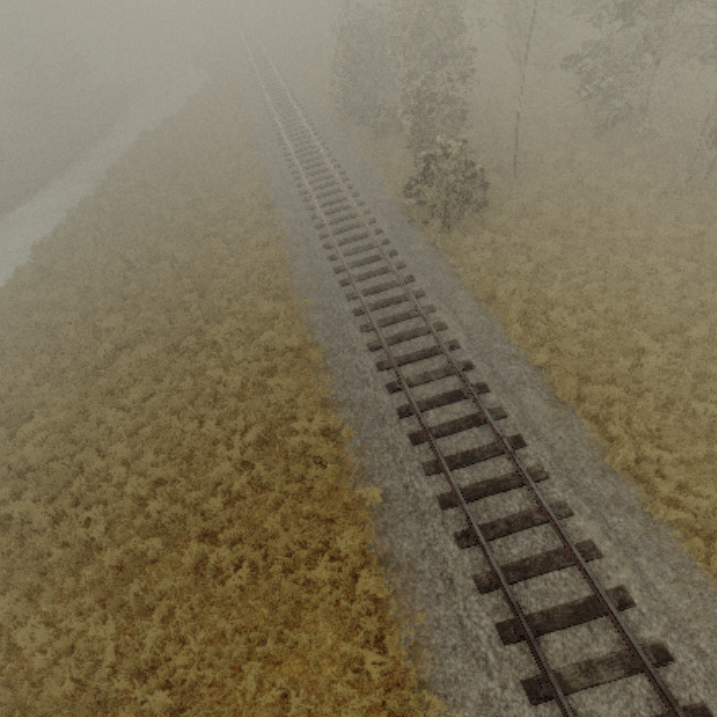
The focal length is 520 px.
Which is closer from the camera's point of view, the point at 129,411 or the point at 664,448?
the point at 664,448

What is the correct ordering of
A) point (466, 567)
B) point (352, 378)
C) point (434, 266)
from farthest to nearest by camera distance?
point (434, 266), point (352, 378), point (466, 567)

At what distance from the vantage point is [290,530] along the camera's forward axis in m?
12.2

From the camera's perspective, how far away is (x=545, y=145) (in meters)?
25.7

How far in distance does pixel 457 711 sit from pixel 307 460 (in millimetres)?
6746

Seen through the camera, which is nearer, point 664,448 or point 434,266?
point 664,448

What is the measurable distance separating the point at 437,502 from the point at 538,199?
15449 mm

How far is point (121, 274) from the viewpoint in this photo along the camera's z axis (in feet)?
78.5

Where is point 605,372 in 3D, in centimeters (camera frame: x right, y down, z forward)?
(658, 42, 1473)

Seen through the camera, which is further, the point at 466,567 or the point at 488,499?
the point at 488,499

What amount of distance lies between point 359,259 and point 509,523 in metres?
12.1

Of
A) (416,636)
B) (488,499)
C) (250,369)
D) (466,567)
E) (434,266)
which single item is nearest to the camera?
(416,636)

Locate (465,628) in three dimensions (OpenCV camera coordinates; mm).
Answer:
(1988, 5141, 9839)

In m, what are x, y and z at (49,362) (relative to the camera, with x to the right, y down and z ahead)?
(-12.07, 0.17, 19.34)

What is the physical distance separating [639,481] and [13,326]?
954 inches

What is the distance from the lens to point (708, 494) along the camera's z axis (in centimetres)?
1148

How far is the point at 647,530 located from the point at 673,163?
1544 cm

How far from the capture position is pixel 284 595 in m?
11.1

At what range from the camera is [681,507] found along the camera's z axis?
37.9 feet

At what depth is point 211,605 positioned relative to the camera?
37.5ft
